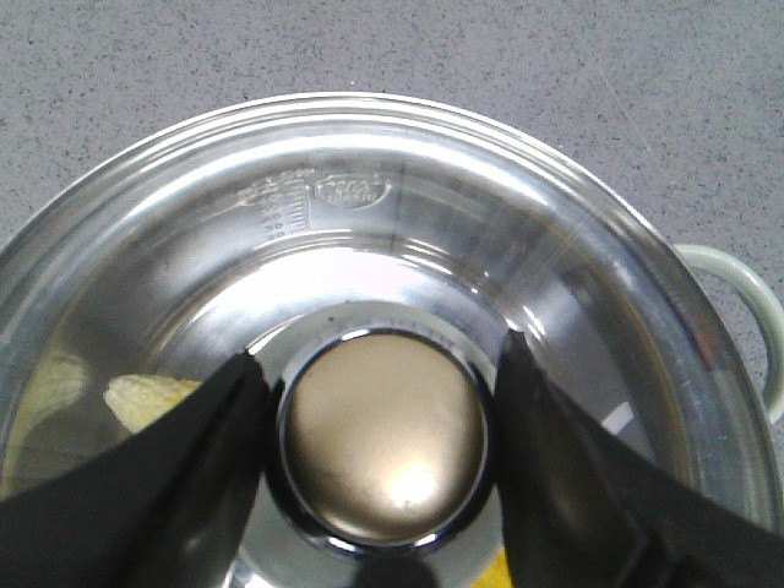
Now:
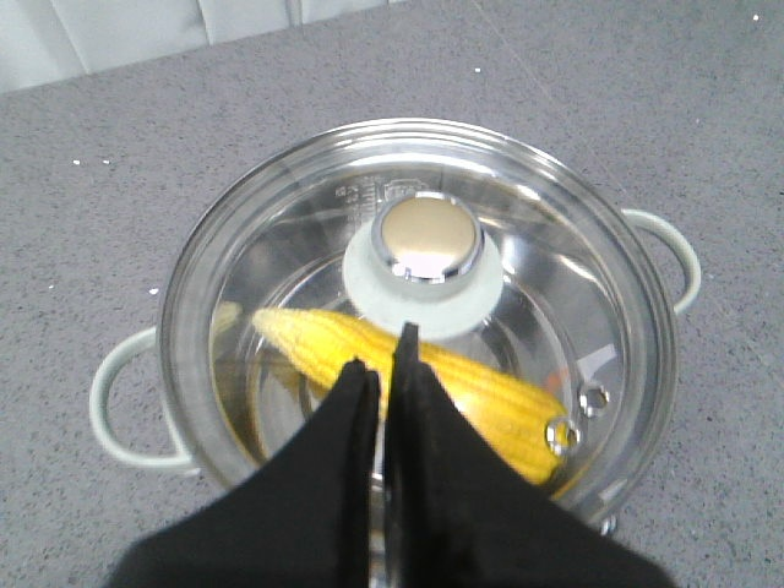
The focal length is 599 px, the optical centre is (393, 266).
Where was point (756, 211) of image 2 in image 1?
out of view
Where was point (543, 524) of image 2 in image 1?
on the gripper
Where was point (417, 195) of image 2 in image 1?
[370, 321]
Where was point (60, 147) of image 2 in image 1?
out of view
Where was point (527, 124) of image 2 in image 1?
[534, 40]
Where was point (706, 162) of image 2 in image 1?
[762, 112]
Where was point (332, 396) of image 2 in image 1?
on the gripper
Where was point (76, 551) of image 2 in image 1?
out of view
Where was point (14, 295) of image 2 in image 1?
out of view
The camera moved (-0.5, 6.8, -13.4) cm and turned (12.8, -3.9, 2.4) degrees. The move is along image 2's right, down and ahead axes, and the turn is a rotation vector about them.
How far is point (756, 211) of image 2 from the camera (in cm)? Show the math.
In image 1: out of view, so can't triangulate
Depth ≈ 49.8 cm
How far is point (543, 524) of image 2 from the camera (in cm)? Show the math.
In image 1: it moves with the camera, so can't triangulate
Depth ≈ 6.8 cm
